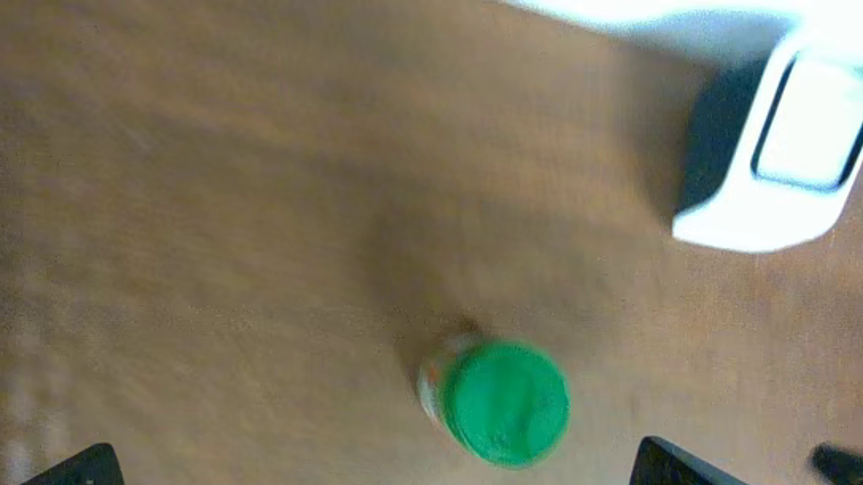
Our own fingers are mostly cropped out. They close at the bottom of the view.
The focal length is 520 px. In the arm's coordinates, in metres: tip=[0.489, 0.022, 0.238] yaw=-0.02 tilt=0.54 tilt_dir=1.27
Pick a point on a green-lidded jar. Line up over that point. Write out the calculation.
Green-lidded jar: at (495, 398)
Where the gripper would land: (318, 358)
Error right in the picture ≈ 0.089 m
Error up in the picture ≈ -0.014 m
Picture right, in the arm's axes = (cos(yaw), sin(yaw)) = (cos(-0.02), sin(-0.02)) = (1.000, -0.020)
Picture up, in the arm's axes = (-sin(yaw), cos(yaw)) = (0.020, 1.000)
Move = error right × picture right + error up × picture up = 0.089 × (1.000, -0.020) + (-0.014) × (0.020, 1.000) = (0.089, -0.016) m
Goal = tip + move = (0.489, 0.022) + (0.089, -0.016) = (0.578, 0.006) m
Distance to move = √(0.089² + (-0.016)²) = 0.090 m
Lined up before moving (within 0.02 m)? 0.090 ≥ 0.02, so no
